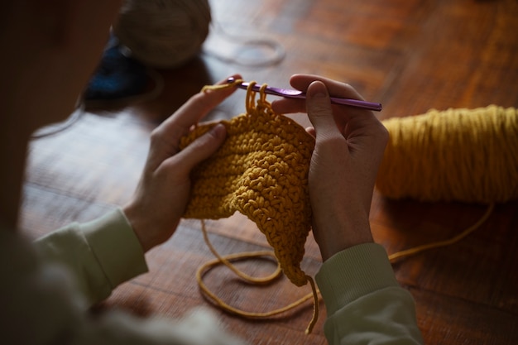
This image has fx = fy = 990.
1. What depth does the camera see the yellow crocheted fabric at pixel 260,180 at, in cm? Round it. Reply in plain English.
The distance from the camera to the yellow crocheted fabric at pixel 260,180 is 88 cm.
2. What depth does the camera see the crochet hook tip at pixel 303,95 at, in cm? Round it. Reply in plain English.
The distance from the camera to the crochet hook tip at pixel 303,95 is 92 cm.
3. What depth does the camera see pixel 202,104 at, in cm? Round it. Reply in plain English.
The distance from the camera to pixel 202,104 is 97 cm.
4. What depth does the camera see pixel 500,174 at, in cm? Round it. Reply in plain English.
The distance from the camera to pixel 500,174 is 104 cm.
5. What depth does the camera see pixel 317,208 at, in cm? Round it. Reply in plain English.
The distance from the camera to pixel 317,208 is 87 cm.
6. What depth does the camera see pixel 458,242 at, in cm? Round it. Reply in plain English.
The distance from the camera to pixel 458,242 is 101 cm.
